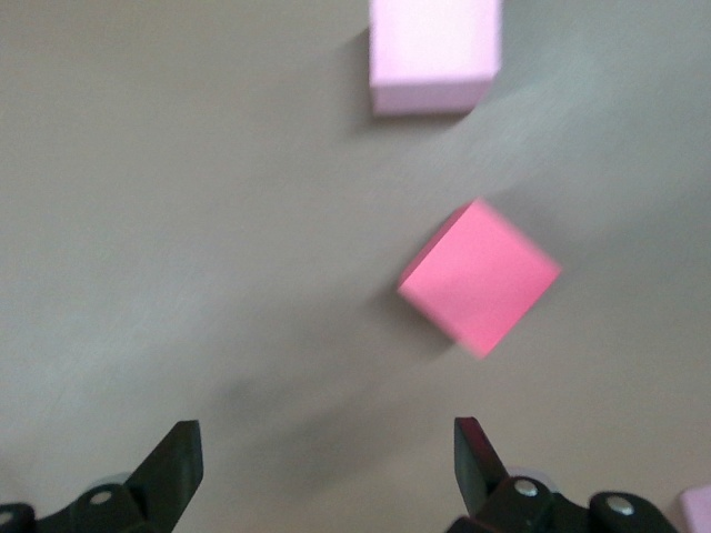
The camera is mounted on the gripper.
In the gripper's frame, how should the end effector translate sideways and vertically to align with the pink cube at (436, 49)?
right: 0.051 m; up: 0.163 m
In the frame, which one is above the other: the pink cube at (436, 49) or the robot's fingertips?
the pink cube at (436, 49)
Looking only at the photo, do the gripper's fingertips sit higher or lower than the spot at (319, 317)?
lower
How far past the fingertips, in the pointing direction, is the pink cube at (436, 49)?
0.071 m
